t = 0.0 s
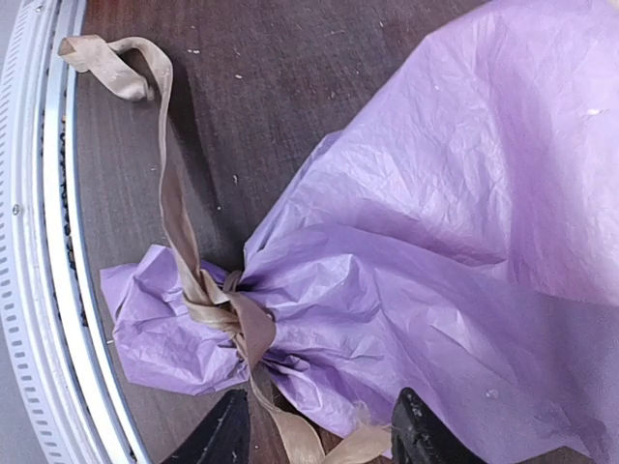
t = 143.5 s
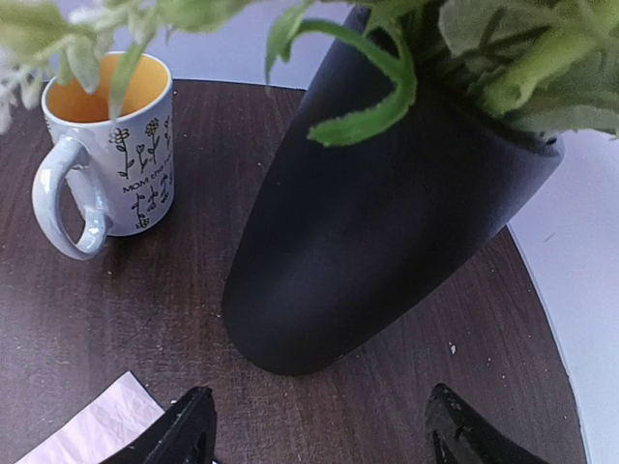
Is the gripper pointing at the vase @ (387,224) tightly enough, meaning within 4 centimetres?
no
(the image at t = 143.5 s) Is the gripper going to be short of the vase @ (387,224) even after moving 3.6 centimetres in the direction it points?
no
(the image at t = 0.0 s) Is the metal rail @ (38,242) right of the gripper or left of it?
left
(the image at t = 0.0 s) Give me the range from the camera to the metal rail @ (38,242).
21.5 centimetres
